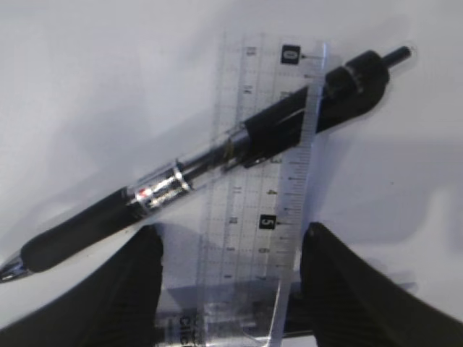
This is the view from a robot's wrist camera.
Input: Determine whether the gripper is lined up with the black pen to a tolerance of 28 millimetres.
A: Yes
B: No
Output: B
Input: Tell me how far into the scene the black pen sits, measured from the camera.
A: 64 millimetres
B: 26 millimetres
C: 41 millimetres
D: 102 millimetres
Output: D
